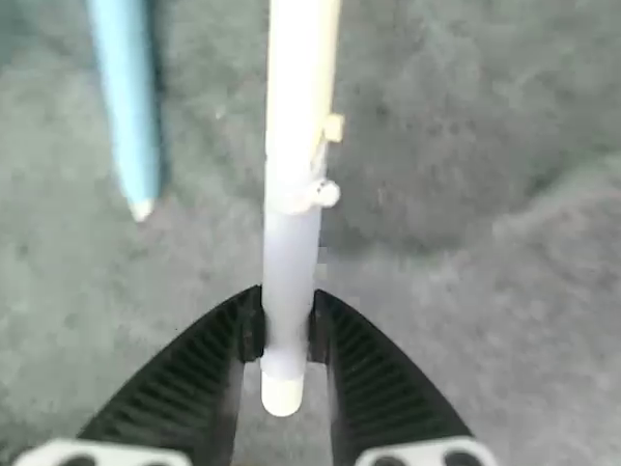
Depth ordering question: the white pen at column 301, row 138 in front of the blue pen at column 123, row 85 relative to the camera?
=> yep
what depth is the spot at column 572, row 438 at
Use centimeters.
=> about 20.1 centimeters
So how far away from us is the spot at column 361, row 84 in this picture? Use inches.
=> about 5.4 inches
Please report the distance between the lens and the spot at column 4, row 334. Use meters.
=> about 0.192 meters
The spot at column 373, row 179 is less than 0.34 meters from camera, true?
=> yep
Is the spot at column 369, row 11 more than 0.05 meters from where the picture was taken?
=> yep
